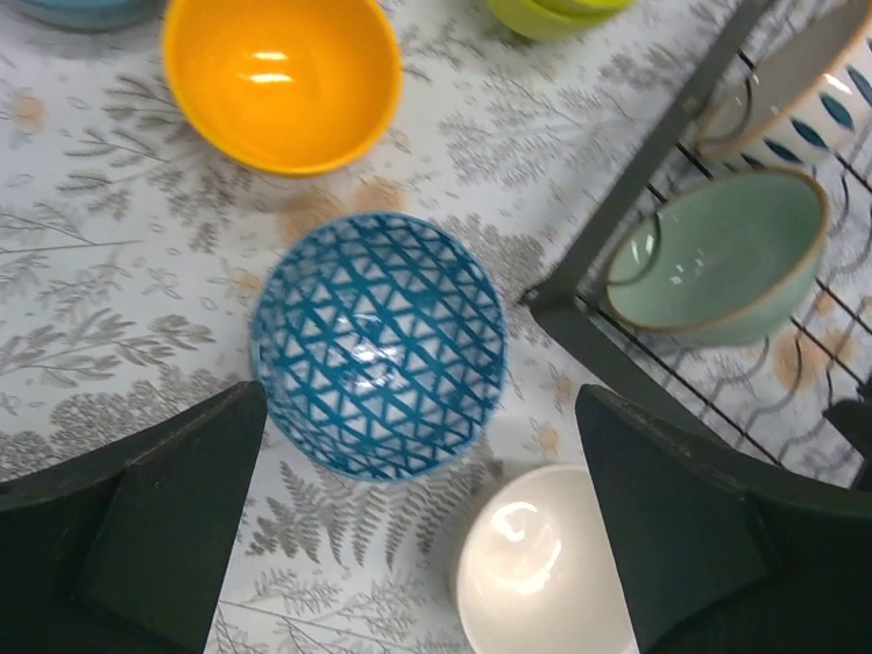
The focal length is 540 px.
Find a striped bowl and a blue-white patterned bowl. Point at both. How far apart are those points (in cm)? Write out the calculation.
Striped bowl: at (804, 102), depth ~ 27.9 cm
Blue-white patterned bowl: at (379, 327), depth ~ 27.9 cm
Difference in the image plane ~ 25.4 cm
Depth difference = 27.9 - 27.9 = 0.0 cm
Total distance = sqrt(difference in the image plane**2 + depth difference**2) = sqrt(25.4**2 + 0.0**2) = 25.4 cm
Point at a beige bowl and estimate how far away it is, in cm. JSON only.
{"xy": [537, 585], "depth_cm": 33.5}
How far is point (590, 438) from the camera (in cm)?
13.9
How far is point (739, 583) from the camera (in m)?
0.073
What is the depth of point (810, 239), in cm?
26.0
